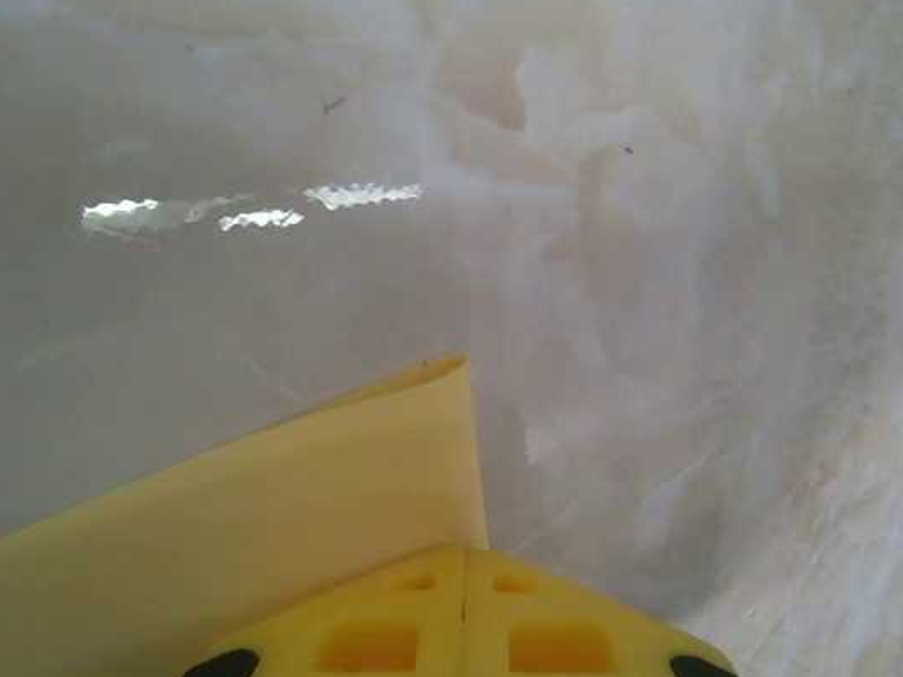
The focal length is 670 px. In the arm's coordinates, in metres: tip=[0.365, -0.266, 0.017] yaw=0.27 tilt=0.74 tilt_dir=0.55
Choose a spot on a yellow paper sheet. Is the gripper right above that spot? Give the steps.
Yellow paper sheet: pixel (65, 625)
Where the gripper would land: (459, 578)
Offset right in the image ≈ -0.047 m
Offset up in the image ≈ 0.015 m, ignoring height (the point only appears below the landing spot because of the viewpoint)
Image right, in the arm's axes = (cos(yaw), sin(yaw)) = (cos(0.27), sin(0.27)) = (0.964, 0.267)
Image up, in the arm's axes = (-sin(yaw), cos(yaw)) = (-0.267, 0.964)
Move = offset right · image right + offset up · image up = -0.047 · (0.964, 0.267) + 0.015 · (-0.267, 0.964) = (-0.049, 0.002) m
Goal = tip + move = (0.365, -0.266) + (-0.049, 0.002) = (0.316, -0.264) m
Distance to move = √((-0.049)² + 0.002²) = 0.049 m
Lined up (within 0.02 m)? 0.049 ≥ 0.02, so no
